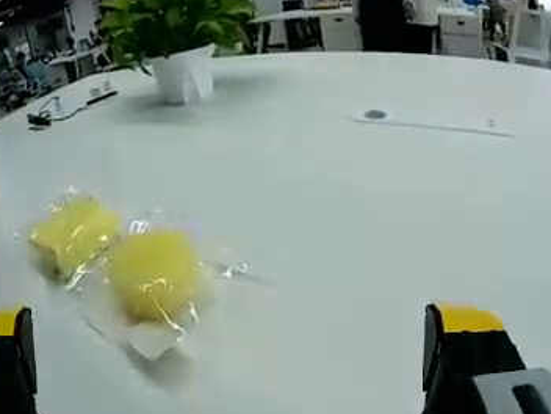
From where this photo was taken, how far away is the large white table at pixel (478, 220)? Tell me briefly.
About 300 millimetres.
is point (182, 388) behind the potted plant at pixel (177, 32) depth-wise
no
Camera-to-point (498, 105) range? Tell me briefly.
About 527 millimetres from the camera.
the depth at point (464, 61)? Tell me briefly.
Somewhere near 807 millimetres.
How far away does point (420, 391) sit from the point where this was shot? Tell me briefly.
I'd say 181 millimetres.
Of the two, point (138, 33) and point (406, 287), which is closest to the camera? Tell me briefly.
point (406, 287)
